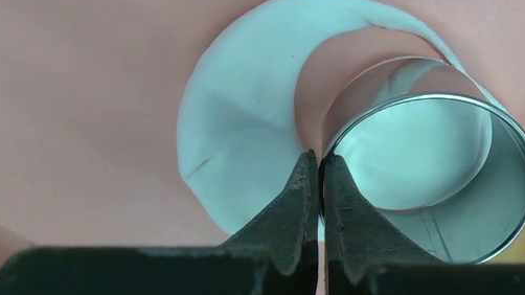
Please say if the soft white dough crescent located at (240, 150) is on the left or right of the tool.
Left
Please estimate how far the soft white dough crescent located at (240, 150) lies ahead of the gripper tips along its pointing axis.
0.6cm
